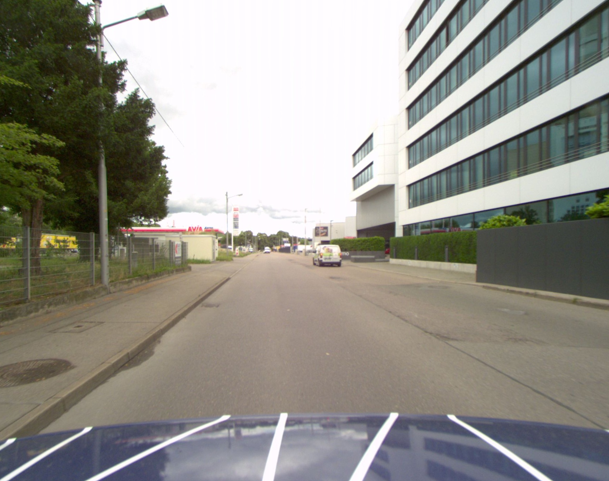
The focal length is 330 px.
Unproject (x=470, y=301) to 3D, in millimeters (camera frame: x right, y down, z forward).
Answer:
(4558, 1697, 9280)

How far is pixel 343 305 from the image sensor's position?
9.14m

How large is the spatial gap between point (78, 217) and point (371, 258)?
24328mm

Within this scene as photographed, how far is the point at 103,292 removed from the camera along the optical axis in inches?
344

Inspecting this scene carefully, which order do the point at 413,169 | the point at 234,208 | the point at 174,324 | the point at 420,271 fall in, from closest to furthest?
1. the point at 174,324
2. the point at 420,271
3. the point at 413,169
4. the point at 234,208

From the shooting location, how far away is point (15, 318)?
18.7ft

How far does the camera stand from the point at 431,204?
26.3 meters

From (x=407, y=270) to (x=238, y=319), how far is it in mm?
15367

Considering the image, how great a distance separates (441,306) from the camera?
8587 mm

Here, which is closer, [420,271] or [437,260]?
[420,271]

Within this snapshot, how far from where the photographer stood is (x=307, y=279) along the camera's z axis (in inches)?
629

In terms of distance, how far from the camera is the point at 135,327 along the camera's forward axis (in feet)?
20.8

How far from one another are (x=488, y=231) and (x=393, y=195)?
27106 millimetres

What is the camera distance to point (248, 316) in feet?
26.4

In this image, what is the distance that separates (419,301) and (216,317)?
5749 millimetres

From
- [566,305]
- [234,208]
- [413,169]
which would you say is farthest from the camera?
[234,208]

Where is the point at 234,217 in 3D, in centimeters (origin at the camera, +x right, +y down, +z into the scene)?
(-1468, -482, 6722)

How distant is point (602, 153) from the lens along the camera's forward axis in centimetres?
1350

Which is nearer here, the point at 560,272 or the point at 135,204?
the point at 560,272

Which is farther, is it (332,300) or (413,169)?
(413,169)

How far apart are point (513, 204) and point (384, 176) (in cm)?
2076

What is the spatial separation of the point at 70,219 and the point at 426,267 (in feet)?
70.4

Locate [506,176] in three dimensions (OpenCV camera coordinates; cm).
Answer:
(1088, -342, 1854)
